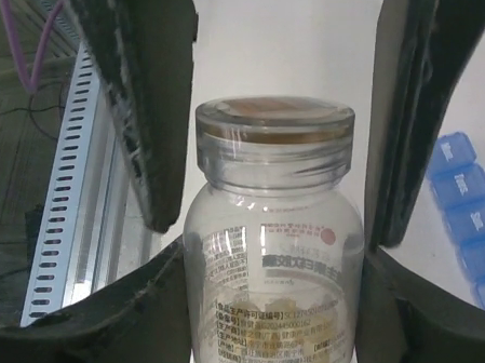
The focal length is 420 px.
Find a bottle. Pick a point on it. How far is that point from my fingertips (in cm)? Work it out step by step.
Where the fingertips would meet: pixel (275, 242), depth: about 14.9 cm
Bottle: pixel (273, 238), depth: about 9.8 cm
Ahead = object depth - fingertip depth = 9.8 - 14.9 = -5.1 cm
Right of the fingertips: about 0.0 cm
Down from the fingertips: about -0.7 cm
Total distance = sqrt(ahead^2 + right^2 + down^2) = sqrt((-5.1)^2 + 0.0^2 + (-0.7)^2) = 5.1 cm
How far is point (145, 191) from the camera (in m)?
0.096
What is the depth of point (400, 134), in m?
0.084
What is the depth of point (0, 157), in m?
1.310
